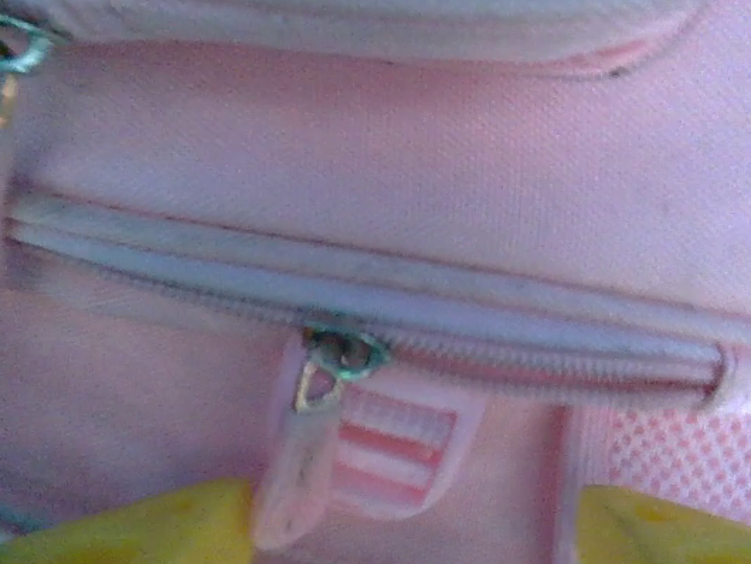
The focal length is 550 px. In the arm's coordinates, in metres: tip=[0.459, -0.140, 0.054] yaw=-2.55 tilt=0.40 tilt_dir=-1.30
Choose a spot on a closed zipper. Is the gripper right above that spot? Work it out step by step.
Closed zipper: pixel (519, 342)
Going straight down, the gripper lands at: (412, 512)
Offset right in the image ≈ 0.013 m
Offset up in the image ≈ 0.031 m
Image right, in the arm's axes = (cos(yaw), sin(yaw)) = (cos(-2.55), sin(-2.55)) = (-0.830, -0.558)
Image up, in the arm's axes = (-sin(yaw), cos(yaw)) = (0.558, -0.830)
Move = offset right · image right + offset up · image up = 0.013 · (-0.830, -0.558) + 0.031 · (0.558, -0.830) = (0.007, -0.033) m
Goal = tip + move = (0.459, -0.140) + (0.007, -0.033) = (0.466, -0.173) m
Distance to move = √(0.007² + (-0.033)²) = 0.034 m
Lined up (within 0.02 m)? 0.034 ≥ 0.02, so no
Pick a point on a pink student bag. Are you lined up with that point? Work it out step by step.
Pink student bag: pixel (420, 169)
Going straight down, the gripper lands at: (412, 512)
Offset right in the image ≈ -0.001 m
Offset up in the image ≈ 0.054 m
Image right, in the arm's axes = (cos(yaw), sin(yaw)) = (cos(-2.55), sin(-2.55)) = (-0.830, -0.558)
Image up, in the arm's axes = (-sin(yaw), cos(yaw)) = (0.558, -0.830)
Move = offset right · image right + offset up · image up = -0.001 · (-0.830, -0.558) + 0.054 · (0.558, -0.830) = (0.031, -0.044) m
Goal = tip + move = (0.459, -0.140) + (0.031, -0.044) = (0.490, -0.184) m
Distance to move = √(0.031² + (-0.044)²) = 0.054 m
Lined up (within 0.02 m)? 0.054 ≥ 0.02, so no
